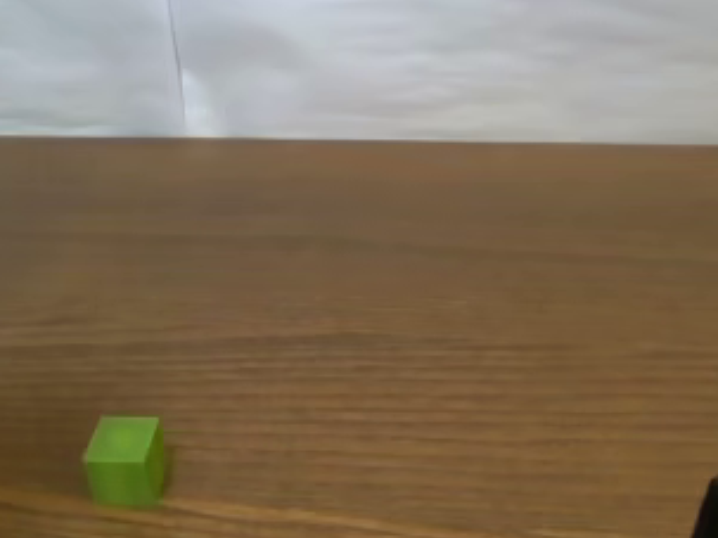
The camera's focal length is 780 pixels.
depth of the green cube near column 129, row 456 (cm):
32.2
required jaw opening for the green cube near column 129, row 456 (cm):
3.2
